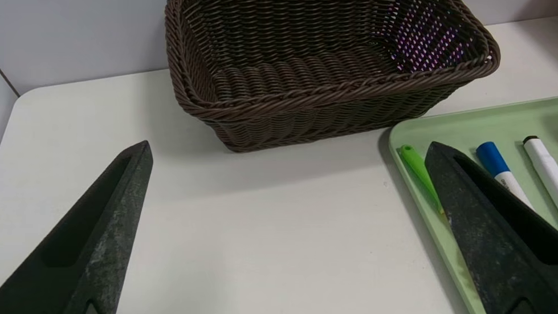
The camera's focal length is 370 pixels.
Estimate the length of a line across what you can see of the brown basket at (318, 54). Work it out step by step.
True size ≈ 29.5 cm
Opposite edges: (171, 76), (484, 28)
Size in the image = √((484 − 171)² + (76 − 28)²) = 317 px
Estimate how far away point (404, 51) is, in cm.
44.6
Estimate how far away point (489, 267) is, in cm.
8.7
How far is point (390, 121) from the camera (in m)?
0.40
